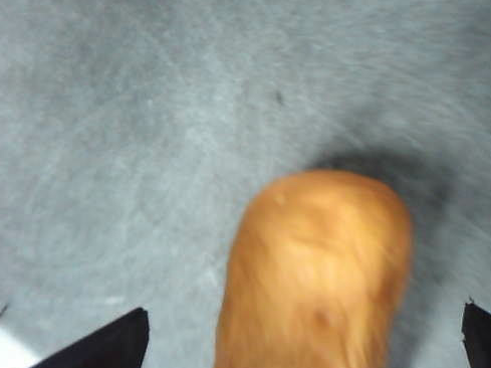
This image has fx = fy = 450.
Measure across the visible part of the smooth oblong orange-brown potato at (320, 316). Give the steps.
Physical span ≈ 4.4 cm
Endpoints: (223, 300), (389, 328)
Apparent span = √((389 - 223)² + (328 - 300)²) = 168 px
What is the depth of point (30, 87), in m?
0.17
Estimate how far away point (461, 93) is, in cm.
14.0
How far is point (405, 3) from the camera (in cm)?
13.9
